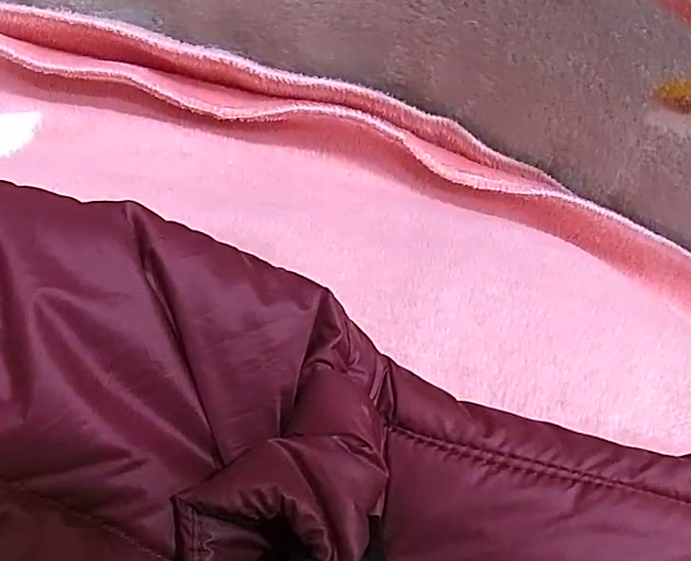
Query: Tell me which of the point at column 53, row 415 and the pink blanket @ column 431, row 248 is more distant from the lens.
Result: the pink blanket @ column 431, row 248
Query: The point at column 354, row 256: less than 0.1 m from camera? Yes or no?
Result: no
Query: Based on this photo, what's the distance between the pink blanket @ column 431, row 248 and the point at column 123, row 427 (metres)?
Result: ~0.117 m
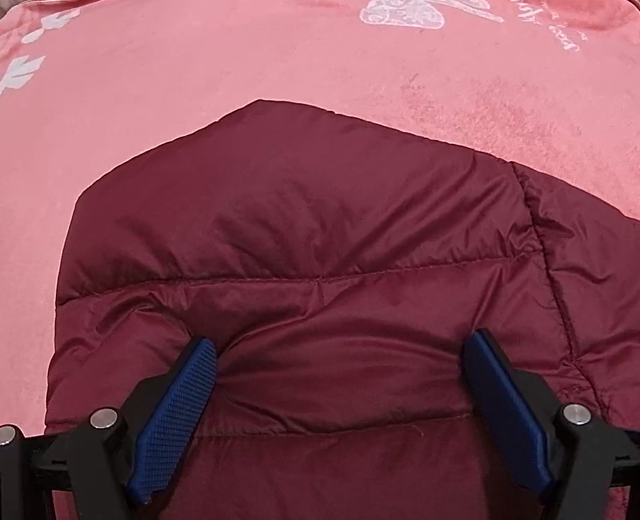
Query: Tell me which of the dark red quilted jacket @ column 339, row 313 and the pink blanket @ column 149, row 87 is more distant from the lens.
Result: the pink blanket
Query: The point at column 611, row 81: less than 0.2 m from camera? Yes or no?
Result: no
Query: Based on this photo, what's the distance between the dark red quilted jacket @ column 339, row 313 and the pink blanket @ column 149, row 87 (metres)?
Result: ~0.340 m
